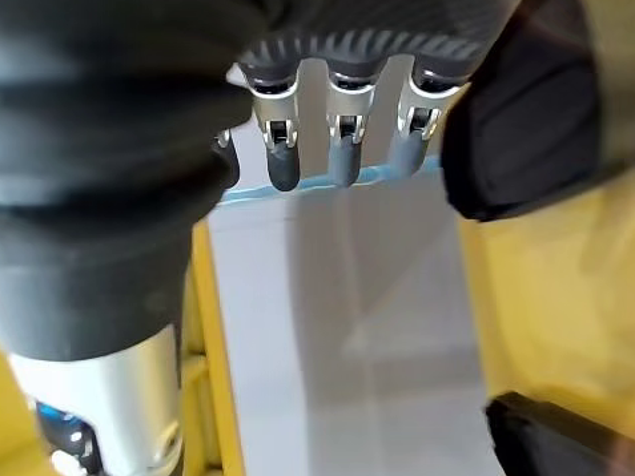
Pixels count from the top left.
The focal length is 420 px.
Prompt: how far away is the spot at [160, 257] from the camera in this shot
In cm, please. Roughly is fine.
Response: 7

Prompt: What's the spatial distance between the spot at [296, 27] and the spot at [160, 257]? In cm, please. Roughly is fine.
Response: 5

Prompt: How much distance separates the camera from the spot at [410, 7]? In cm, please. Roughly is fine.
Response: 9

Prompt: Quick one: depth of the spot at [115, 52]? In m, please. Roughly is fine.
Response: 0.05

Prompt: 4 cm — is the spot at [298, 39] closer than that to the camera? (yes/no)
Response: no

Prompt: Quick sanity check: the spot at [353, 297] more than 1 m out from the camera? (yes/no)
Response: no

